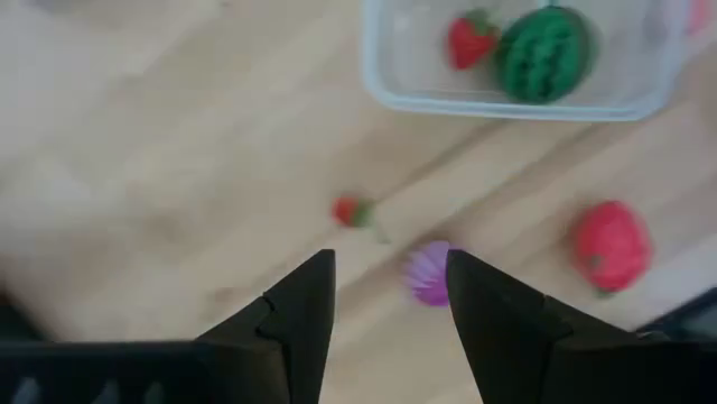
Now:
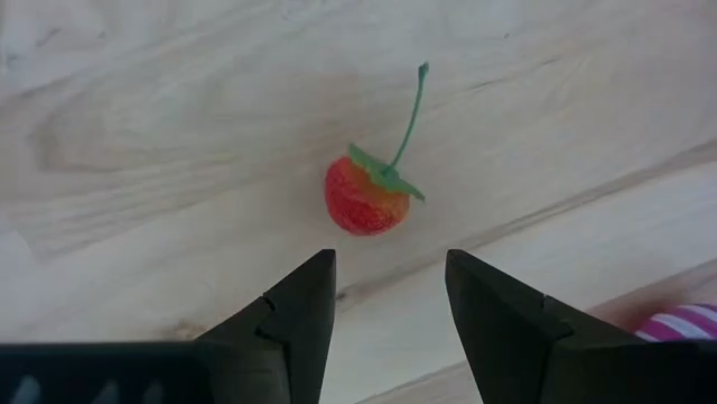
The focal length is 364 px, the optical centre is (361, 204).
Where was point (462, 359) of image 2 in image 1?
[337, 290]
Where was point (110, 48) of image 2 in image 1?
[172, 198]
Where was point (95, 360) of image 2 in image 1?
on the gripper
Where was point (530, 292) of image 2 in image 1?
on the gripper
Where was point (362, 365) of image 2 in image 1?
hidden
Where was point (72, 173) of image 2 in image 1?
[168, 243]
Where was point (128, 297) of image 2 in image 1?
[196, 286]
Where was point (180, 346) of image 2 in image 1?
on the gripper
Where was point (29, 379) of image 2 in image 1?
on the gripper
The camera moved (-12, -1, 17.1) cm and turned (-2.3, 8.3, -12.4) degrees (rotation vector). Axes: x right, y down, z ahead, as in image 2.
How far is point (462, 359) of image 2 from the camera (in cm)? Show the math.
In image 1: (337, 290)
Lens distortion: small
Without the rotation = (337, 290) rotated by (2.3, -8.3, 12.4) degrees = (267, 264)
Shift in x = 267 − 462 = -195 px
Pixels from centre = 267 − 361 = -94 px
Depth = (focal length × move right − pixels from centre × move ahead) / shift = (364 × (-12) − (-94) × 17.1) / (-195) = (-4368 − (-1607.4)) / (-195) = -2760.6 / (-195) = 14.2 cm
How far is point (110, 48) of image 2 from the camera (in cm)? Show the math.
In image 1: (172, 198)
Lens distortion: small
Without the rotation = (172, 198) rotated by (2.3, -8.3, 12.4) degrees = (107, 132)
Shift in y = 132 − 48 = 84 px
Pixels from centre = 132 − 204 = -72 px
Depth = (focal length × move down − pixels from centre × move ahead) / shift = (364 × (-1) − (-72) × 17.1) / 84 = (-364 − (-1231.2)) / 84 = 867.2 / 84 = 10.3 cm
